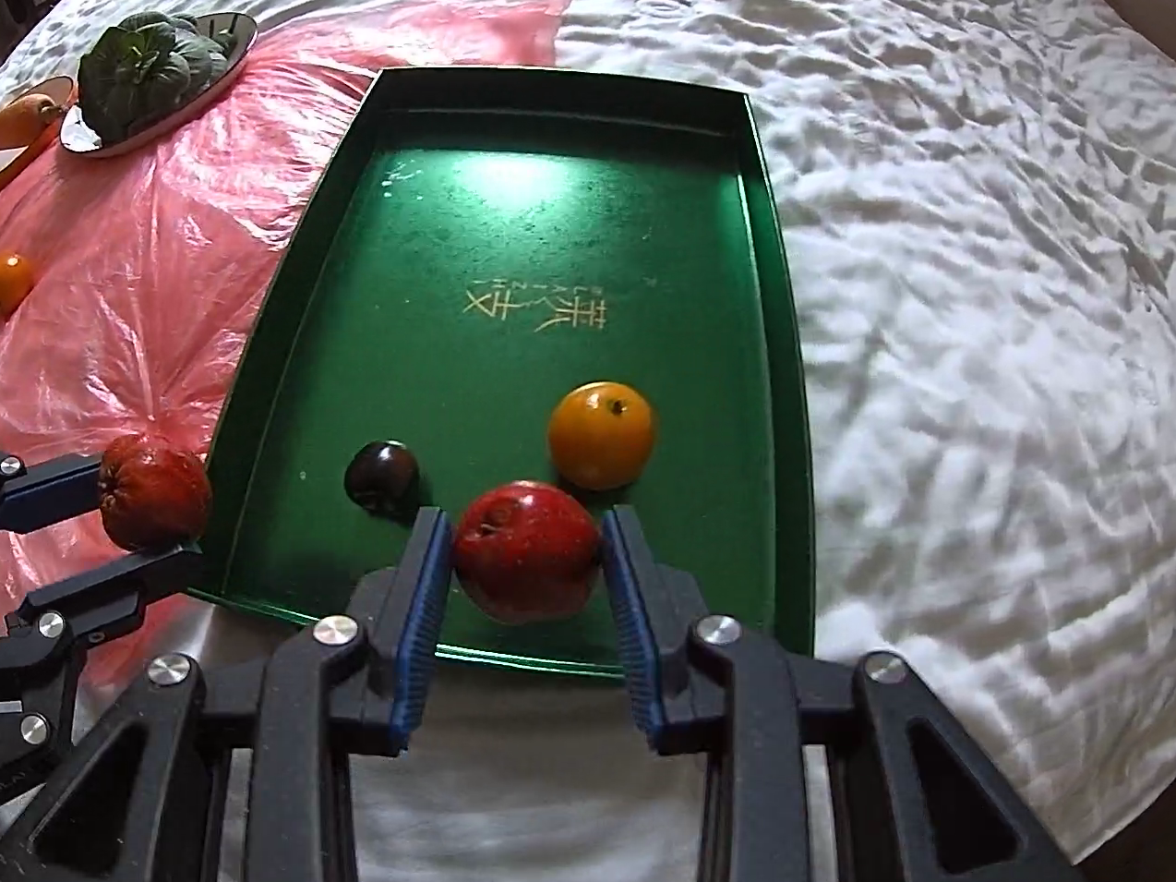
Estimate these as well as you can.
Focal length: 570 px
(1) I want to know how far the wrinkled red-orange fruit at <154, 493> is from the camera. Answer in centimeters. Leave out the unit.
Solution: 11.9
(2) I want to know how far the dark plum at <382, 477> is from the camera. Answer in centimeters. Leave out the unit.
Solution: 19.6
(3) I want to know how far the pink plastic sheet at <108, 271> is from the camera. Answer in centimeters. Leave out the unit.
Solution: 25.6
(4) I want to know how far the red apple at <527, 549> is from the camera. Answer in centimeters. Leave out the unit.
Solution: 11.1
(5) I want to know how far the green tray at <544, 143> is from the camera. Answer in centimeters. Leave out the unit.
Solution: 30.5
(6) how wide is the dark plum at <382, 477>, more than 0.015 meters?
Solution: Yes
